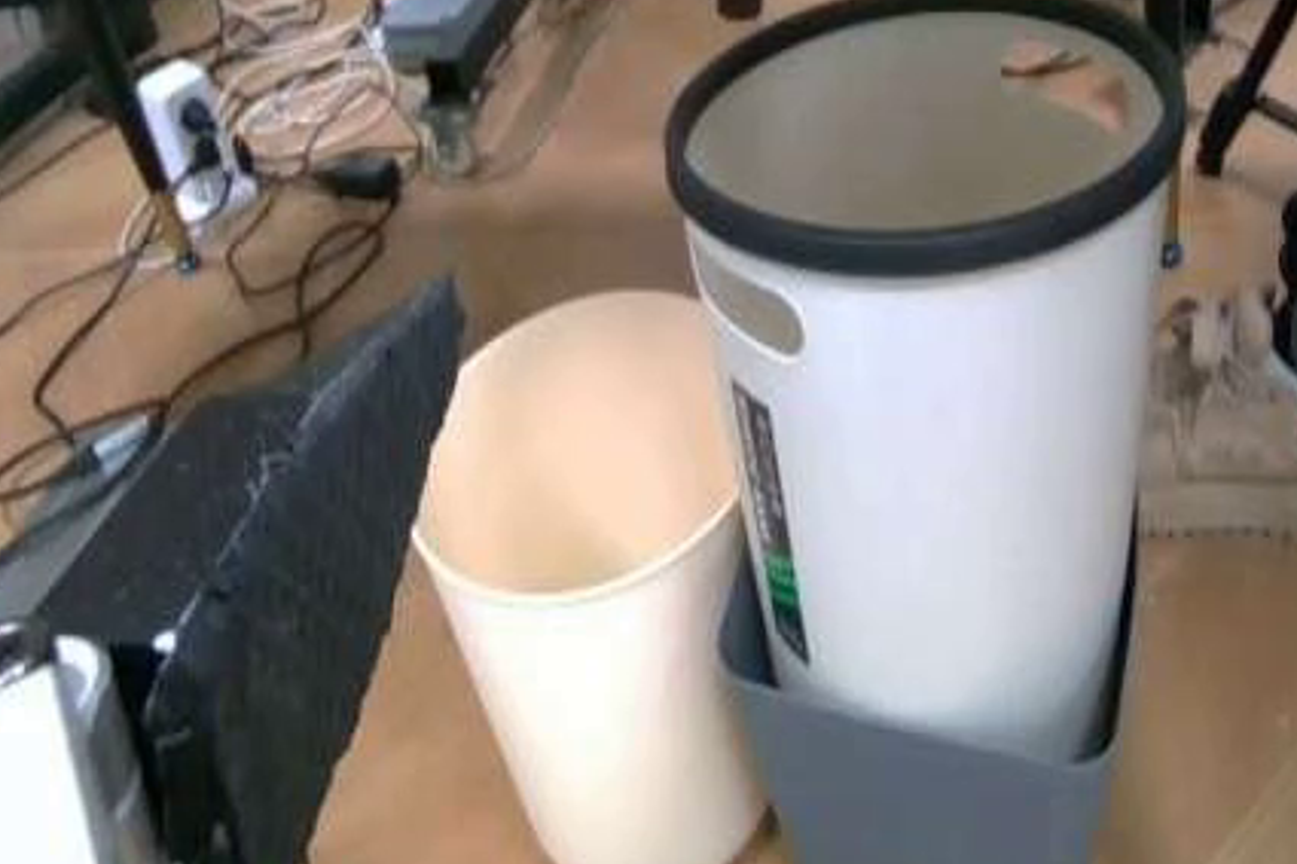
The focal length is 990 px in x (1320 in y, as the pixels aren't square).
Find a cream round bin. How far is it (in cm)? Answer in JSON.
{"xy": [581, 523], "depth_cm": 72.5}
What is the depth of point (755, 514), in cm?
46.5
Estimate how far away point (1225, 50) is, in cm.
138.4
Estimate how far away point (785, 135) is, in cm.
52.4
